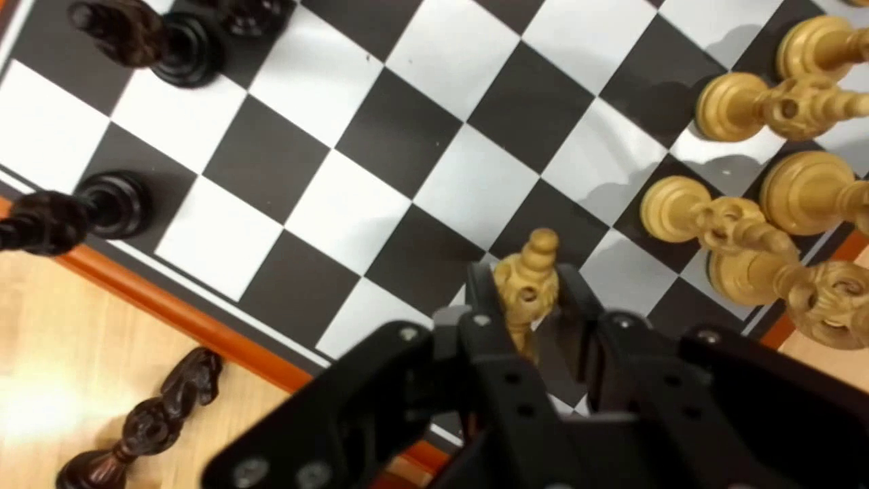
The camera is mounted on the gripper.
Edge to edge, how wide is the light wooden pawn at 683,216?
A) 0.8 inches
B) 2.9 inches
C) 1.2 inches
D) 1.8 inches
A
